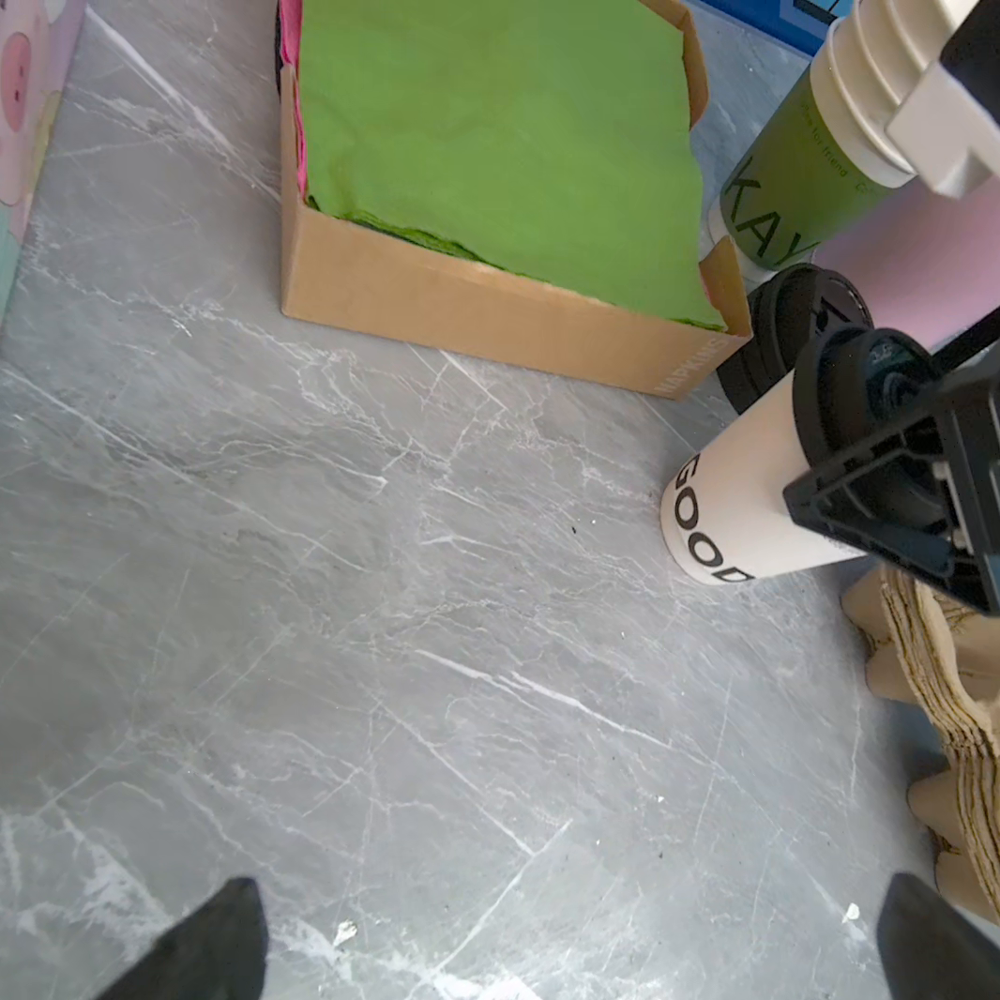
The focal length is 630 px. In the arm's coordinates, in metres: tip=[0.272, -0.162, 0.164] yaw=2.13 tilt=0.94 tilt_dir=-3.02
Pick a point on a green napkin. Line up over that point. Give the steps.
Green napkin: pixel (496, 128)
Where the gripper would land: (362, 850)
Error right in the picture ≈ 0.015 m
Error up in the picture ≈ 0.271 m
Picture right, in the arm's axes = (cos(yaw), sin(yaw)) = (cos(2.13), sin(2.13)) = (-0.531, 0.848)
Picture up, in the arm's axes = (-sin(yaw), cos(yaw)) = (-0.848, -0.531)
Move = error right × picture right + error up × picture up = 0.015 × (-0.531, 0.848) + 0.271 × (-0.848, -0.531) = (-0.238, -0.131) m
Target = tip + move = (0.272, -0.162) + (-0.238, -0.131) = (0.034, -0.293) m
Length of the move = √((-0.238)² + (-0.131)²) = 0.272 m
Lined up before the move (within 0.02 m)? 0.272 ≥ 0.02, so no
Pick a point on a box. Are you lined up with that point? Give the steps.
Box: pixel (477, 303)
Where the gripper would land: (362, 850)
Error right in the picture ≈ 0.015 m
Error up in the picture ≈ 0.192 m
Picture right, in the arm's axes = (cos(yaw), sin(yaw)) = (cos(2.13), sin(2.13)) = (-0.531, 0.848)
Picture up, in the arm's axes = (-sin(yaw), cos(yaw)) = (-0.848, -0.531)
Move = error right × picture right + error up × picture up = 0.015 × (-0.531, 0.848) + 0.192 × (-0.848, -0.531) = (-0.171, -0.089) m
Target = tip + move = (0.272, -0.162) + (-0.171, -0.089) = (0.101, -0.251) m
Length of the move = √((-0.171)² + (-0.089)²) = 0.193 m
Lined up (within 0.02 m)? 0.193 ≥ 0.02, so no
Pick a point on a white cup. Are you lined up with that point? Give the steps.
White cup: pixel (731, 507)
Where the gripper would land: (362, 850)
Error right in the picture ≈ 0.133 m
Error up in the picture ≈ 0.128 m
Picture right, in the arm's axes = (cos(yaw), sin(yaw)) = (cos(2.13), sin(2.13)) = (-0.531, 0.848)
Picture up, in the arm's axes = (-sin(yaw), cos(yaw)) = (-0.848, -0.531)
Move = error right × picture right + error up × picture up = 0.133 × (-0.531, 0.848) + 0.128 × (-0.848, -0.531) = (-0.179, 0.045) m
Target = tip + move = (0.272, -0.162) + (-0.179, 0.045) = (0.093, -0.117) m
Length of the move = √((-0.179)² + 0.045²) = 0.185 m
Lined up (within 0.02 m)? 0.185 ≥ 0.02, so no
